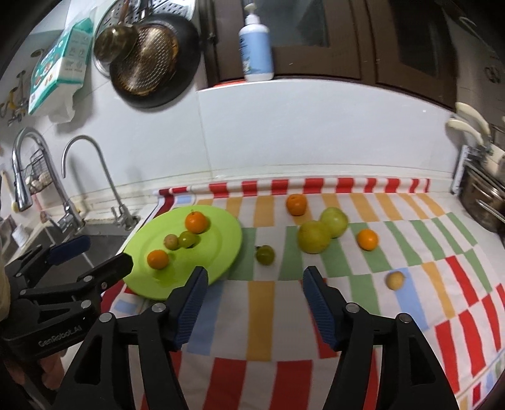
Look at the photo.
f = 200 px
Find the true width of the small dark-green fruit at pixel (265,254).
28 mm
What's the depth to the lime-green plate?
288 mm
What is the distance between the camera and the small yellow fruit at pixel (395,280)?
197 mm
